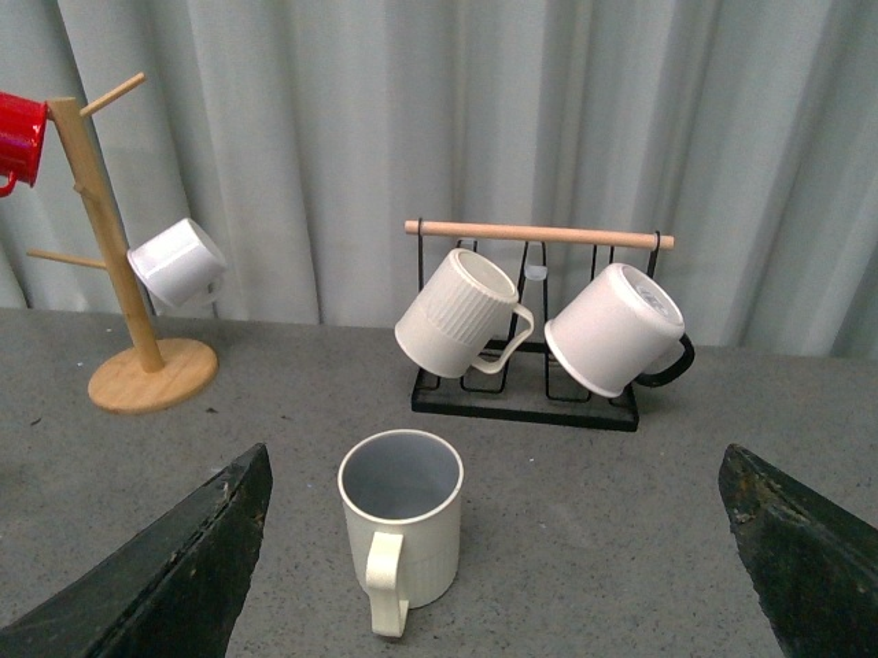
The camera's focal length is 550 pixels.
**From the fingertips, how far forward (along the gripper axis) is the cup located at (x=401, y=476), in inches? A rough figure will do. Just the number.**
9

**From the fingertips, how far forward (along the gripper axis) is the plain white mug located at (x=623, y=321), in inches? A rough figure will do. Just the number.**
13

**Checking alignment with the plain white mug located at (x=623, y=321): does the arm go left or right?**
right

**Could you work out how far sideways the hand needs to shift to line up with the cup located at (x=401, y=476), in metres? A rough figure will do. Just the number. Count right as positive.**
-0.04

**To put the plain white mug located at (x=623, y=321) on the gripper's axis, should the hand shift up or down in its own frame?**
down

